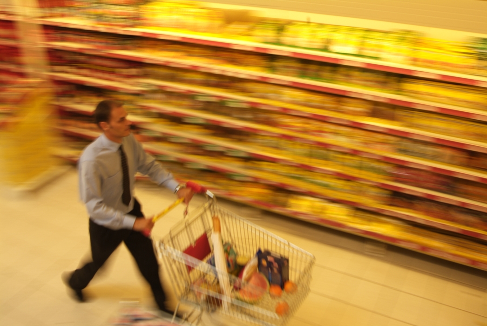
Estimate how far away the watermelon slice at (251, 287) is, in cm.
202.1
